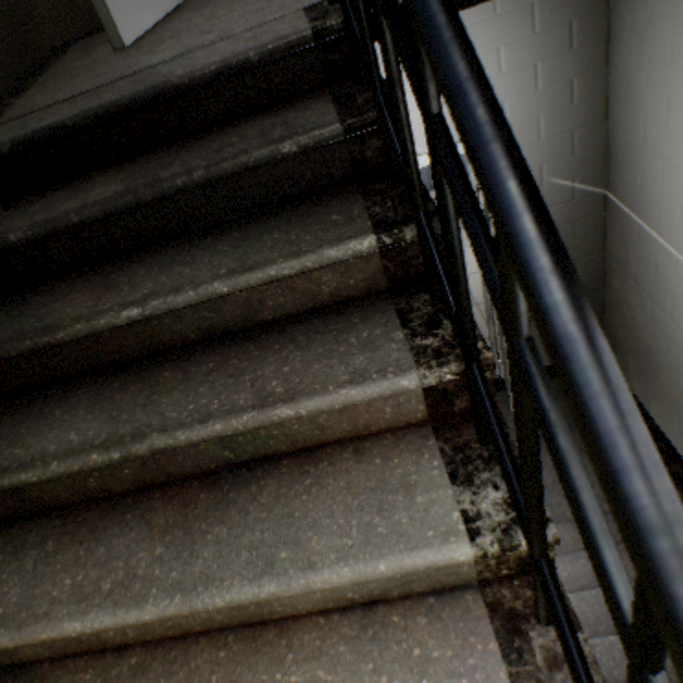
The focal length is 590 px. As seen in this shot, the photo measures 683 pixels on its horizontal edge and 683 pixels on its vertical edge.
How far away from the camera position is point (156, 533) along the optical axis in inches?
52.8

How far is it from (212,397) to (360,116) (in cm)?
81

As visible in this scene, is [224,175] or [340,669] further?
[224,175]

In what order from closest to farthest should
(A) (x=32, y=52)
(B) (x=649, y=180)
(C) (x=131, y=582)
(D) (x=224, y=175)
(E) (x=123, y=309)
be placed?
1. (C) (x=131, y=582)
2. (E) (x=123, y=309)
3. (D) (x=224, y=175)
4. (A) (x=32, y=52)
5. (B) (x=649, y=180)

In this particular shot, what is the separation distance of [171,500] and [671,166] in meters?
3.20

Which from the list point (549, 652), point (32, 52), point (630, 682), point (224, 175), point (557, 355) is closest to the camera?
point (557, 355)

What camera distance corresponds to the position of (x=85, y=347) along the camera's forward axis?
1.52 meters

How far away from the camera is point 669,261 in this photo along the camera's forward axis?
12.2 ft

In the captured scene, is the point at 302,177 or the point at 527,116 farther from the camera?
the point at 527,116

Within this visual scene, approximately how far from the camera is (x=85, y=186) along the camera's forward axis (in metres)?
1.70

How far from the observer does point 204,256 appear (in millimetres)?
1542

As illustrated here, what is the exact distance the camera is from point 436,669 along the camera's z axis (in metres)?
1.19

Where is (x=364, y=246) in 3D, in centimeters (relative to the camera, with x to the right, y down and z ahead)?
(4, -23, 141)

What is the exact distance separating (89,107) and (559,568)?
3408 millimetres

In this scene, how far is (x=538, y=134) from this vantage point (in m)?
3.90

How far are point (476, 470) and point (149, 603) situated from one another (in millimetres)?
741

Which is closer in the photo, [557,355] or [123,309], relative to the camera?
[557,355]

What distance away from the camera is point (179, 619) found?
1286mm

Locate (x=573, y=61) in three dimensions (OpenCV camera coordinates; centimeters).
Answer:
(132, -165, 364)

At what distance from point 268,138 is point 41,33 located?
7.41ft

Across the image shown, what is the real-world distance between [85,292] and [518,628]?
4.28 feet

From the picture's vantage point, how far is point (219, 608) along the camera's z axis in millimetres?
1272

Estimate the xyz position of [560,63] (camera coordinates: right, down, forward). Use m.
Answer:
(1.25, -1.64, 3.63)
